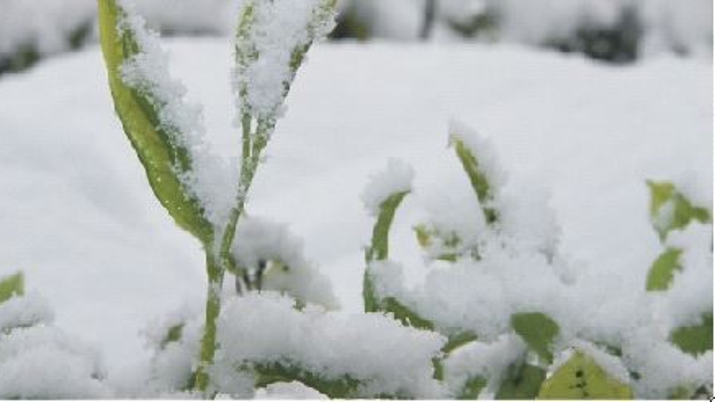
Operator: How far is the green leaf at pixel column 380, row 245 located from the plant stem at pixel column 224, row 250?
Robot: 7.3 cm
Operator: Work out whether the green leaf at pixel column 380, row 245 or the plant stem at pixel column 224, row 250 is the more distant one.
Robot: the green leaf
